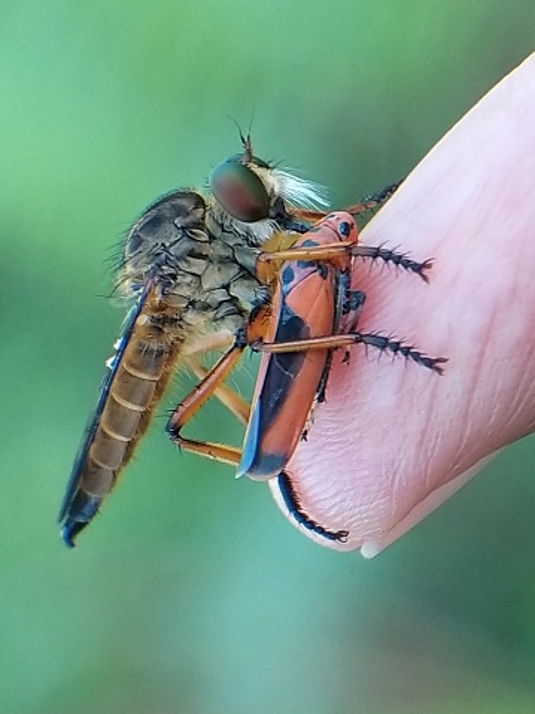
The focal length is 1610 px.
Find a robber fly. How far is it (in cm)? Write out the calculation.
Position in the image: (218, 312)
Edges: (63, 535), (313, 187)
Apparent span = sqrt((313 - 63)^2 + (535 - 187)^2) = 428 px
Real span ≈ 1.9 cm
Distance from the camera = focal length * real span / apparent span = 1610 * 1.9 / 428 = 7.1 cm
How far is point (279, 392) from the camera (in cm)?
6.2
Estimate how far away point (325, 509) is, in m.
0.063
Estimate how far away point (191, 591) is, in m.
0.090
